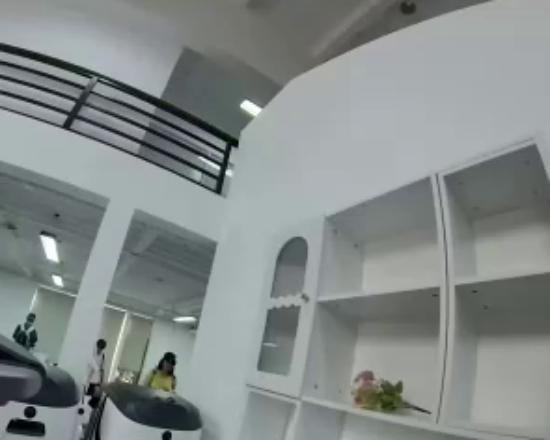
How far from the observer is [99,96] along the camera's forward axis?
7.680ft

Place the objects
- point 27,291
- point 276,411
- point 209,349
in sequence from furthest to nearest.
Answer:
1. point 27,291
2. point 209,349
3. point 276,411

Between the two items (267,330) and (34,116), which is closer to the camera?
(267,330)

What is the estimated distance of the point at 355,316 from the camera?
3.228ft

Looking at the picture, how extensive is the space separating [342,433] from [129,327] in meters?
5.246

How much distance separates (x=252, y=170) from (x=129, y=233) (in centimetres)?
138.4

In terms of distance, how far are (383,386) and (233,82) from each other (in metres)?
3.951

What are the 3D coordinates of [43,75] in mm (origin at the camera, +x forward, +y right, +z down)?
(2148, -2024, -1580)

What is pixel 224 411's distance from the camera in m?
1.292

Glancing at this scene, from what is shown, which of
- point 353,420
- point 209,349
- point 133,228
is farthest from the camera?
point 133,228

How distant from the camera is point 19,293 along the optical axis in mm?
3981

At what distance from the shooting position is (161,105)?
2.745 metres

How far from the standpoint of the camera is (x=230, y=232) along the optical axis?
2.261 metres

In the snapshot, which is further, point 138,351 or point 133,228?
point 138,351

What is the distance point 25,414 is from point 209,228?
191.9 cm

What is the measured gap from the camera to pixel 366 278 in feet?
3.629

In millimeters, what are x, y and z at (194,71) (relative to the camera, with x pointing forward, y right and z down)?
(3698, -941, -2017)

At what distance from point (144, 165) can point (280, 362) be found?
6.455 ft

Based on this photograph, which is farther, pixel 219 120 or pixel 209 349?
pixel 219 120

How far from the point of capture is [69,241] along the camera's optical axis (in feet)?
10.106

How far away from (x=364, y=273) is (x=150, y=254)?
8.652 feet

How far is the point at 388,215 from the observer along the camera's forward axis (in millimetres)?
1001

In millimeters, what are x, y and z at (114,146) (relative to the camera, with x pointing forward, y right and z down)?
(2235, -1313, -708)
